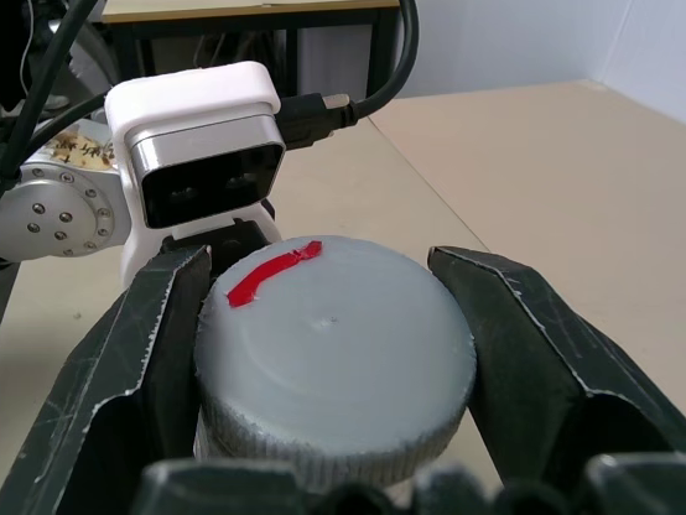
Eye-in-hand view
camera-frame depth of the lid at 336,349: 8 cm
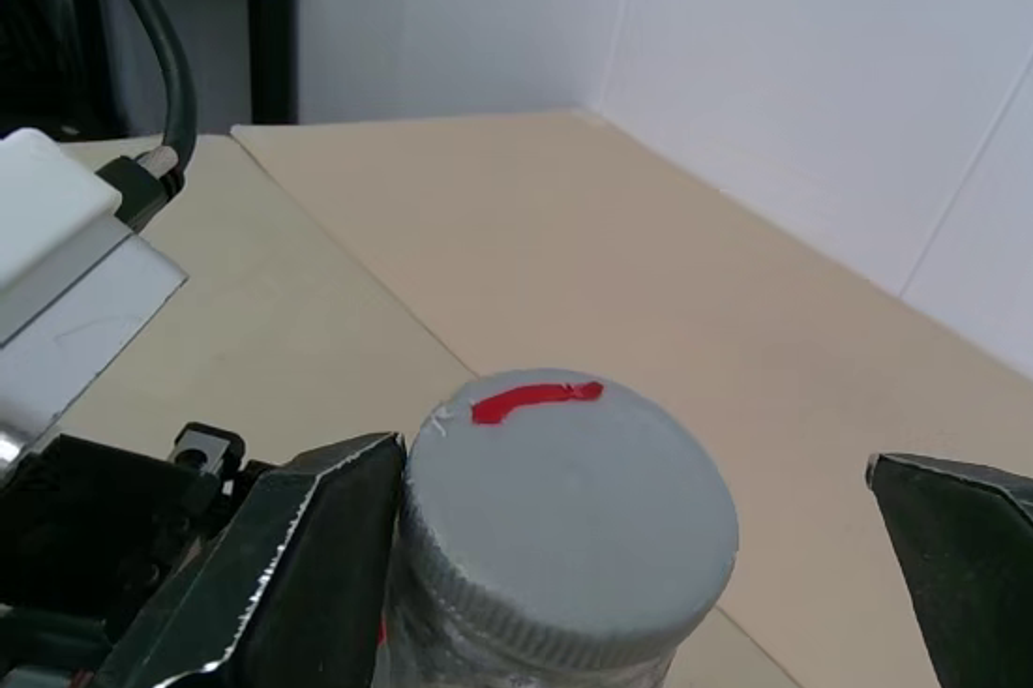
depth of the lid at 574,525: 8 cm
